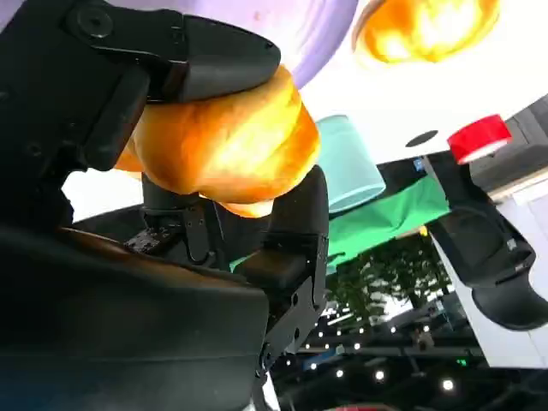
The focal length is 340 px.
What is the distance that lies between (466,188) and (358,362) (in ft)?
14.205

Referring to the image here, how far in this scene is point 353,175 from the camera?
372mm

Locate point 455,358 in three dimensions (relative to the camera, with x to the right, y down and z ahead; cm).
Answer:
(229.9, 189.8, 420.5)

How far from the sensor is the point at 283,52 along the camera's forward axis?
0.241m

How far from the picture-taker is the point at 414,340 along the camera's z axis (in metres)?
4.486

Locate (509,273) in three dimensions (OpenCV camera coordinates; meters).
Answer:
(0.807, 0.223, 1.138)

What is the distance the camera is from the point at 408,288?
3.954 meters

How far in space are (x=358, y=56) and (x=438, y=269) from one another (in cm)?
408.7

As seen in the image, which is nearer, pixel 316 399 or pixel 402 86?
pixel 402 86

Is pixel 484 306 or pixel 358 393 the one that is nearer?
pixel 484 306

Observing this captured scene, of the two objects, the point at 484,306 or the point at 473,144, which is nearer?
the point at 473,144

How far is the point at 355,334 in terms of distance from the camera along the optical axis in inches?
192.28

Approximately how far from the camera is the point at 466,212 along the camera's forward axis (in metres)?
1.175

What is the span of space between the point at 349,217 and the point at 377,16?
703mm

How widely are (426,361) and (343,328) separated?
1.161m

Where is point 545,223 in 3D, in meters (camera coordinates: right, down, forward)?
(1.338, 0.071, 1.636)

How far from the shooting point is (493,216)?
3.783 feet

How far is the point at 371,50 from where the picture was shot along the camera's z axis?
0.259 metres

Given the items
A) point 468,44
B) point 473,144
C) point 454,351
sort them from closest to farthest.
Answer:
1. point 468,44
2. point 473,144
3. point 454,351

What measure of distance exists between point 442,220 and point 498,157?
71.4cm

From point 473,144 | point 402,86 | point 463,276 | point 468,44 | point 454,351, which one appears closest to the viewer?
point 468,44

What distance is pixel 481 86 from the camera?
438mm

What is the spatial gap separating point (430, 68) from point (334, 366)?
5.208 m
